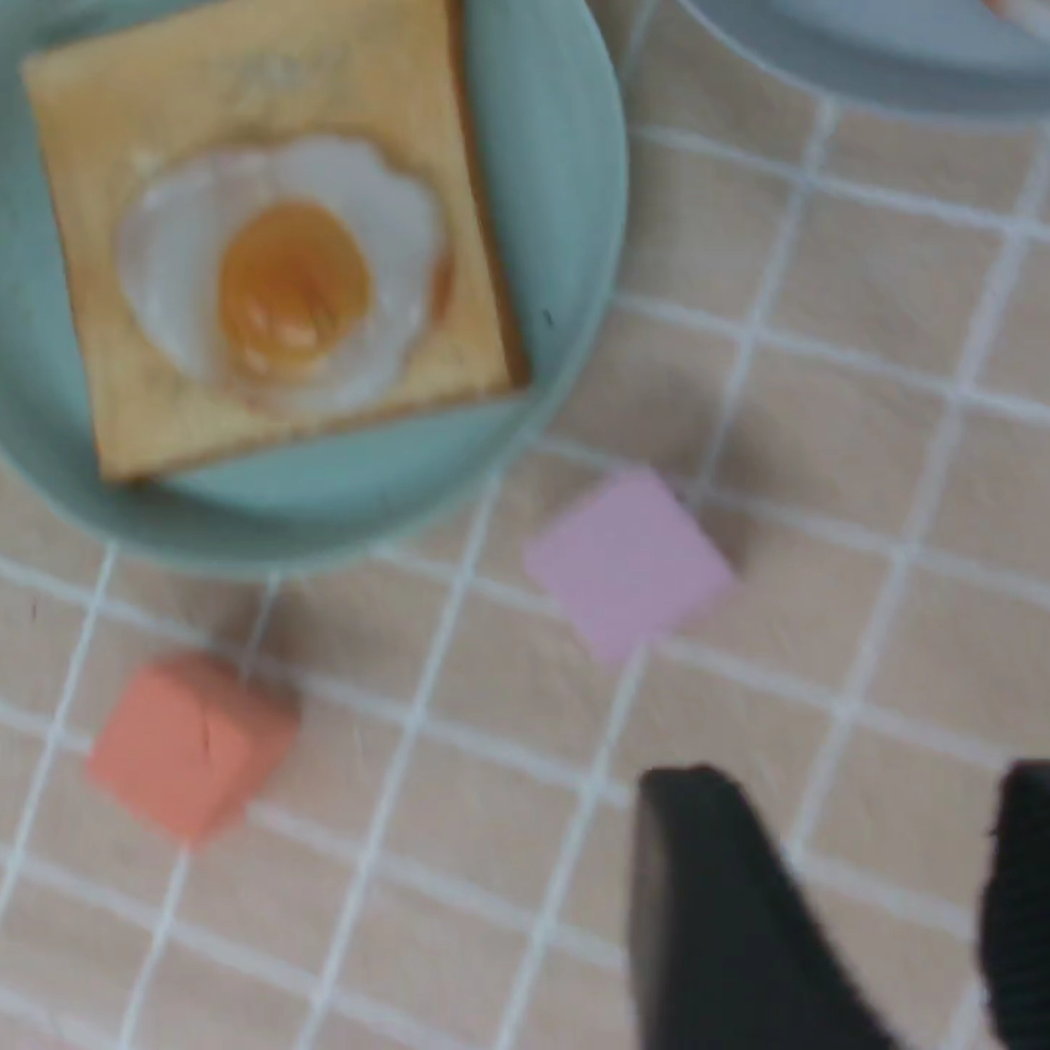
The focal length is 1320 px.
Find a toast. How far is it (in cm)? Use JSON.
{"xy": [247, 70], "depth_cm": 33.2}
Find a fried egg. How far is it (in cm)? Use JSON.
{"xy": [279, 245], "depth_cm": 32.1}
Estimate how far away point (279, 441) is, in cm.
34.6
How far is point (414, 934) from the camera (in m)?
0.343
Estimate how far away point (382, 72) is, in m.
0.321
